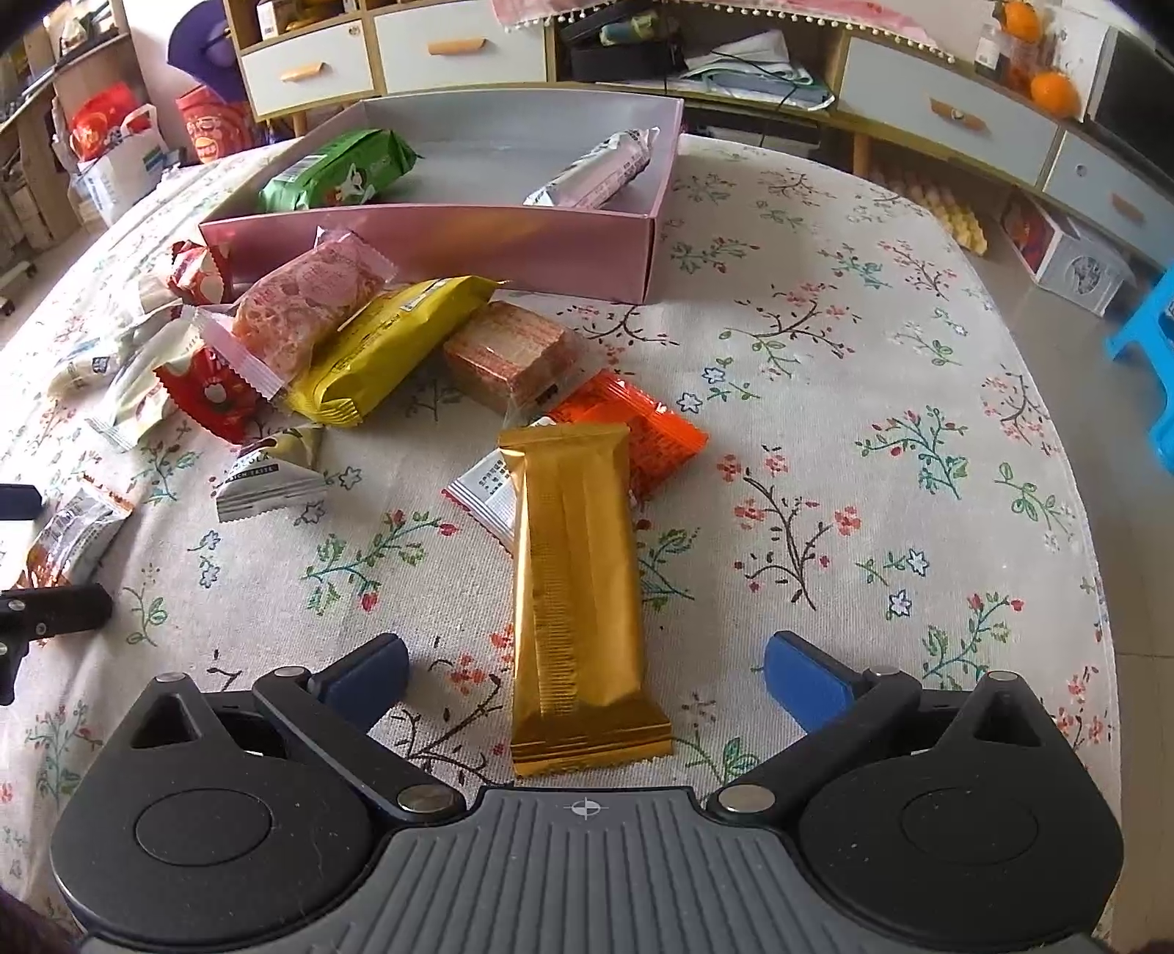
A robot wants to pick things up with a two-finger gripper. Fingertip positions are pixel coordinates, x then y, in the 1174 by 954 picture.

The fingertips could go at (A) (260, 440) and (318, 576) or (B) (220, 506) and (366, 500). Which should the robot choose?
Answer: B

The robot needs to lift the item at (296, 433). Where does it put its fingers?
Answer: [[206, 534], [373, 465]]

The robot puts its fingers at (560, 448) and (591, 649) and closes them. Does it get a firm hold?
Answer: No

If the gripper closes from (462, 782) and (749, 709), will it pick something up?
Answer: No

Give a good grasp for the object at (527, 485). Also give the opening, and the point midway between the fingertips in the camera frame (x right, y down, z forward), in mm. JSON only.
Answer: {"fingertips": [[477, 602], [675, 589]], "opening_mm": 56, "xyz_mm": [-3, 25, 153]}

